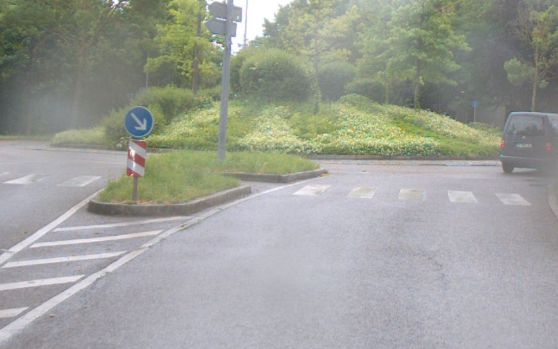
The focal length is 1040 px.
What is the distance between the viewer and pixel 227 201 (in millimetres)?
15278

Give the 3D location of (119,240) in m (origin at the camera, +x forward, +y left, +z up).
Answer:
(12.91, 1.95, -0.76)

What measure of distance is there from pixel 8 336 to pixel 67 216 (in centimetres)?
761

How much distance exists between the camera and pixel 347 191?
21.4 metres

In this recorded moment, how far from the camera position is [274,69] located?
40.9m

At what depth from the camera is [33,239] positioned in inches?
504

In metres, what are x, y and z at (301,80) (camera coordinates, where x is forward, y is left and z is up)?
(41.13, -0.90, 3.57)

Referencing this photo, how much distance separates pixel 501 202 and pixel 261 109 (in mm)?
21652

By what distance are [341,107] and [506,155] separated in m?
11.1

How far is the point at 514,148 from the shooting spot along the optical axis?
30.3 meters

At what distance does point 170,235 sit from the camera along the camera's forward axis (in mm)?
13264

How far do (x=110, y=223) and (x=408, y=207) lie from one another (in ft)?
18.2

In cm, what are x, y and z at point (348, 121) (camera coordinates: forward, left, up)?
(3851, -260, 189)

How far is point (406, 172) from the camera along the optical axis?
29957mm

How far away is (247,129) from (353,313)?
96.9ft

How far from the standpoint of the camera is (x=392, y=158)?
35.3 m

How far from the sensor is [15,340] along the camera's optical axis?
296 inches
